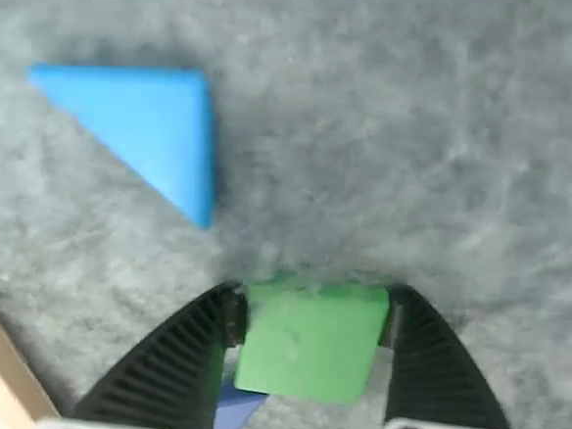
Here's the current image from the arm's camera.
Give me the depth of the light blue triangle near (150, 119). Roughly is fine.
4 in
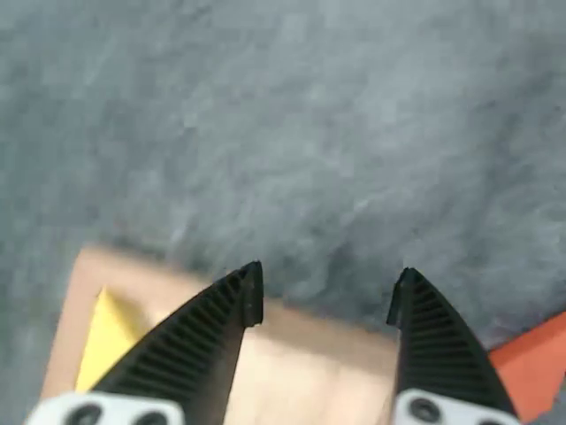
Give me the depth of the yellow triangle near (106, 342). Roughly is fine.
5 in
